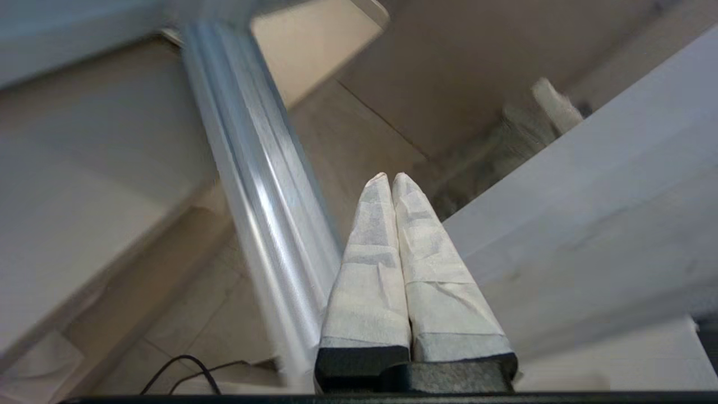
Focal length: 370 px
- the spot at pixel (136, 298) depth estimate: 68.8 cm
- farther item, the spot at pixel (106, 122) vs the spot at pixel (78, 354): The spot at pixel (78, 354)
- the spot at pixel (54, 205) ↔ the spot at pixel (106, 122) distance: 8.8 cm
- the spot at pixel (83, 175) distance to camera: 26.8 cm
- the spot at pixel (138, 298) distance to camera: 69.2 cm
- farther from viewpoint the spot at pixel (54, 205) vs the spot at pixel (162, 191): The spot at pixel (162, 191)
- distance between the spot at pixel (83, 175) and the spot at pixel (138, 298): 51.6 cm
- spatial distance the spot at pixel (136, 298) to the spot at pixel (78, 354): 12.4 cm
